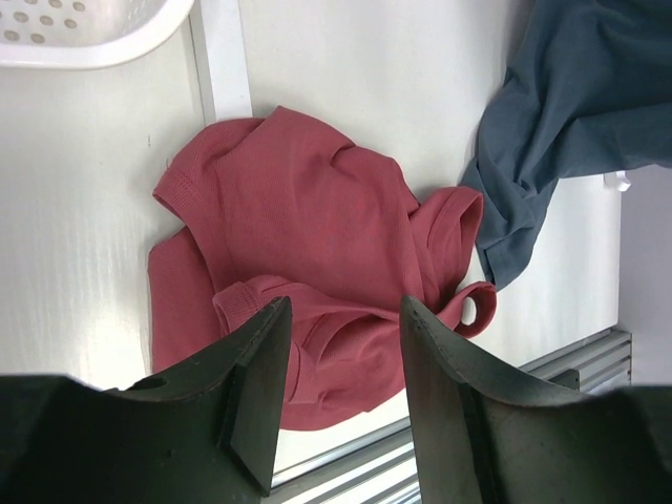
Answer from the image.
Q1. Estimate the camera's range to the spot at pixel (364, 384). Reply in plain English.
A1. The spot at pixel (364, 384) is at a depth of 36.7 cm.

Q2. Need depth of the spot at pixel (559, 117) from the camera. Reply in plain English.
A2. The spot at pixel (559, 117) sits 47.4 cm from the camera.

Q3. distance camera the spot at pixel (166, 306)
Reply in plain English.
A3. The spot at pixel (166, 306) appears at a camera distance of 27.6 cm.

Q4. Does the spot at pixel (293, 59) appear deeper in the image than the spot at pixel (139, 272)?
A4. Yes

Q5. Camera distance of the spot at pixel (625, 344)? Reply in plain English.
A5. The camera sees the spot at pixel (625, 344) at a depth of 74.4 cm.

